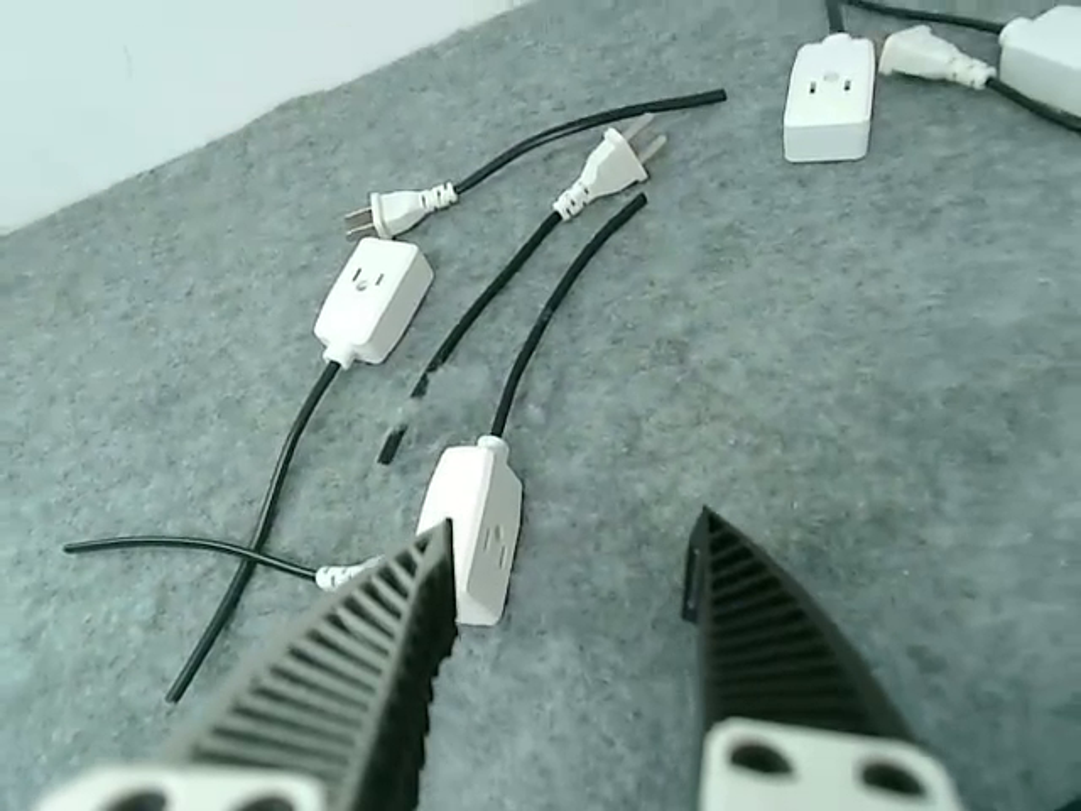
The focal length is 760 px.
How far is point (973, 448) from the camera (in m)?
0.22
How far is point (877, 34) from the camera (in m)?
0.32
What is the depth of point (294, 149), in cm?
41.4
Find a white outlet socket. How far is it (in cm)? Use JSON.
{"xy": [473, 527], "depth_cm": 22.0}
